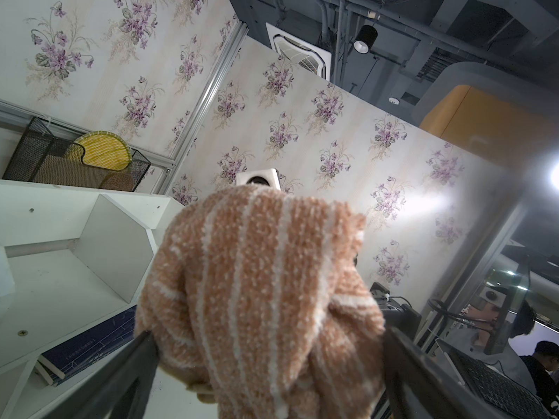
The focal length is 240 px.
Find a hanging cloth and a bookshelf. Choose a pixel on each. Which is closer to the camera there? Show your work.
Hanging cloth: at (259, 297), depth ≈ 7.7 cm
Bookshelf: at (48, 282), depth ≈ 31.9 cm
Depths: 7.7 < 31.9
Answer: hanging cloth
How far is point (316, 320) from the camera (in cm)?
7.7
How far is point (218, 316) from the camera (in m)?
0.079
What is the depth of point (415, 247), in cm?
81.9
